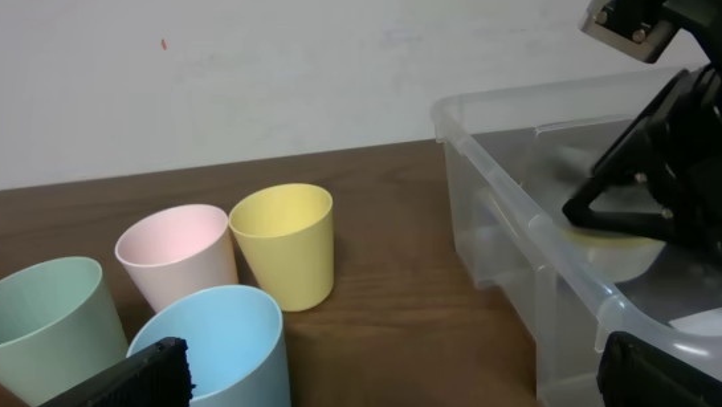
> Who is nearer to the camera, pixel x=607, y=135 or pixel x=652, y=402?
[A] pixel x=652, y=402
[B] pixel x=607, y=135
A
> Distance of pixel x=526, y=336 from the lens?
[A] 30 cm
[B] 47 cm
A
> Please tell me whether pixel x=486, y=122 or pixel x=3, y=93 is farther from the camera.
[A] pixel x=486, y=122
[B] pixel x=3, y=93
B
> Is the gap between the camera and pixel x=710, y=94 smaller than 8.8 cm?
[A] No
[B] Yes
A
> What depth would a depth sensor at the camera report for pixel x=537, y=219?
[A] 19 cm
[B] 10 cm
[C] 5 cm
A
